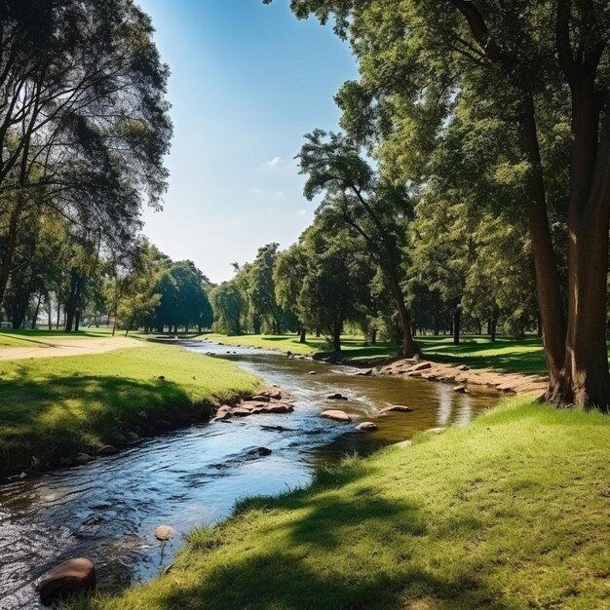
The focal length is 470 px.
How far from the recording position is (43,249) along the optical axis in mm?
50469

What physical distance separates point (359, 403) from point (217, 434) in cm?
755

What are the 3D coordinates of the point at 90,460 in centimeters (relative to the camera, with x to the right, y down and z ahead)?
(-494, 357, 1086)

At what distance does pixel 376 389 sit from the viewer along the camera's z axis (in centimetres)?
2427

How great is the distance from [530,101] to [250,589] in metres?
11.0

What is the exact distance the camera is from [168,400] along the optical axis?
15641 mm

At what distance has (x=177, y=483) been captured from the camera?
9.62 metres

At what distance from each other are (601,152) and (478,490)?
7.27 metres

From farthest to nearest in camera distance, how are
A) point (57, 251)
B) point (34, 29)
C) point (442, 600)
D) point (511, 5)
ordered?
1. point (57, 251)
2. point (34, 29)
3. point (511, 5)
4. point (442, 600)

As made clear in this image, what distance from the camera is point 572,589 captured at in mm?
3725

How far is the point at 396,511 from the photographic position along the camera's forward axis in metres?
5.68

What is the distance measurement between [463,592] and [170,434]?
11.4 meters

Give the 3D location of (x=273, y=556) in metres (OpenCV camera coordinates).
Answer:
(-0.34, 2.69, 5.05)

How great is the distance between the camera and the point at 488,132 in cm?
1032

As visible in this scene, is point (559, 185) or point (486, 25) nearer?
point (486, 25)

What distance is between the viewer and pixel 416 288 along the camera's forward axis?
4594 cm

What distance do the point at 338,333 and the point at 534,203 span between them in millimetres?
39057

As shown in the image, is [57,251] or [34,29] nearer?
[34,29]

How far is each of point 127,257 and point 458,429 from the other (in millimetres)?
16762

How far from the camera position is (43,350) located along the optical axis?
25.2 meters

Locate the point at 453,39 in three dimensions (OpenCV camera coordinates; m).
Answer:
(3.56, -6.36, 11.31)

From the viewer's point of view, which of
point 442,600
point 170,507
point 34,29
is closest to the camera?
point 442,600

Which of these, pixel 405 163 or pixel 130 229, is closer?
pixel 405 163
